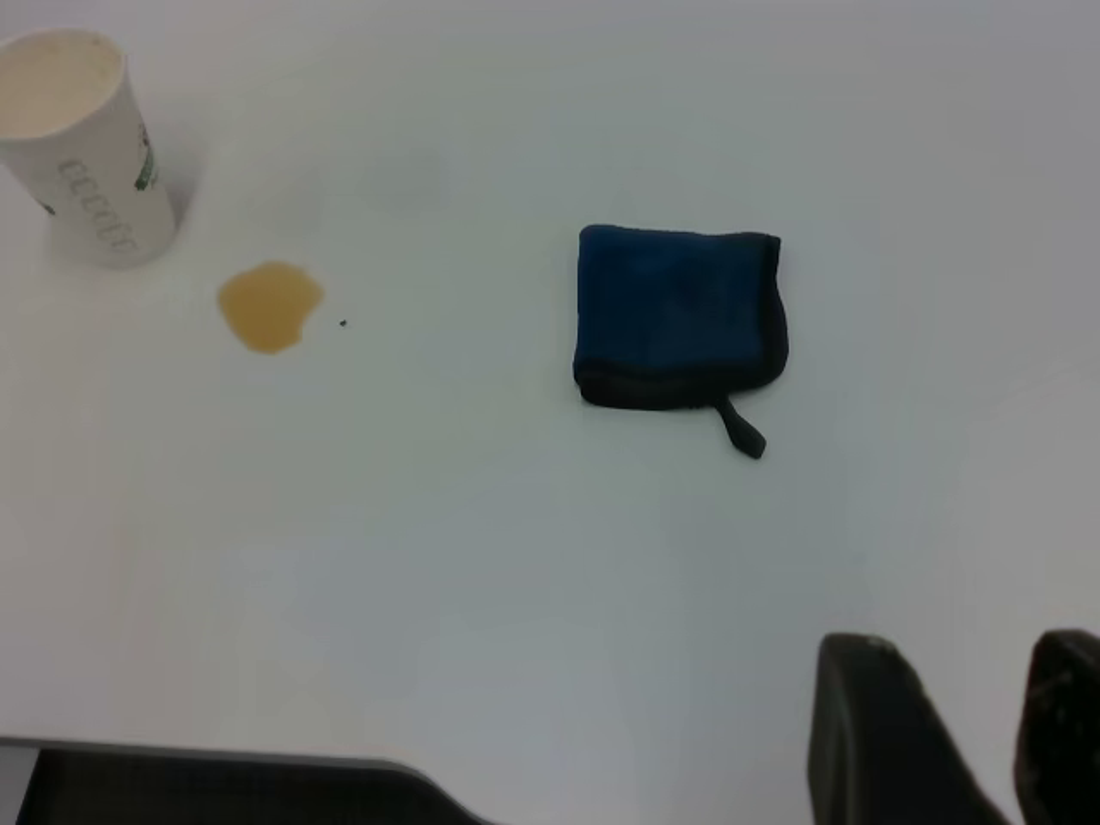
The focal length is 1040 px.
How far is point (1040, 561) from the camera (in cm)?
50.1
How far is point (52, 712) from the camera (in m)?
0.49
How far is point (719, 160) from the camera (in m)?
0.65
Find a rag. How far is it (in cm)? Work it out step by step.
Position in the image: (674, 313)
Edge pixels: (576, 336), (787, 347)
Size in the image = √((787 − 576)² + (347 − 336)²) = 211 px
True size ≈ 11.4 cm
Depth = focal length × true size ÷ size in the image = 1040 × 11.4 ÷ 211 = 56.2 cm
